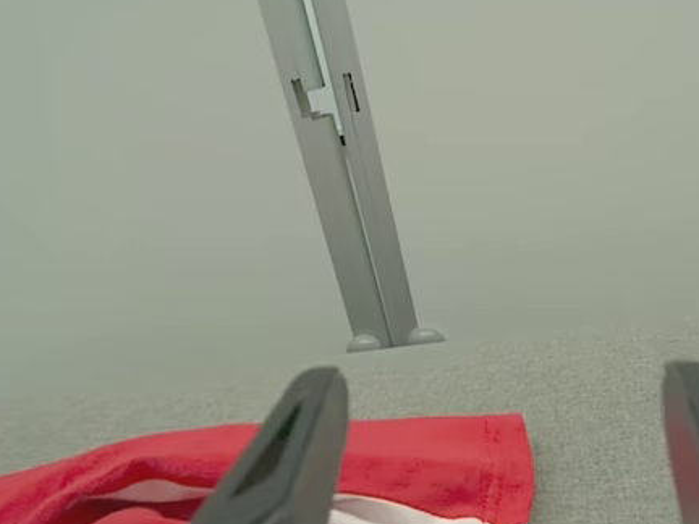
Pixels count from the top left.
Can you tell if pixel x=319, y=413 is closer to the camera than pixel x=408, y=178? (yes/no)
Yes.
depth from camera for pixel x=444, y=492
The depth of pixel x=444, y=492 is 29.7 cm.
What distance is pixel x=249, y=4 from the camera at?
Pixel x=249, y=4 appears at a camera distance of 75.7 cm.
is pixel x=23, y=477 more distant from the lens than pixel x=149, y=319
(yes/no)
No.
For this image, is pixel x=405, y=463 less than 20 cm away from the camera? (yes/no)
No.
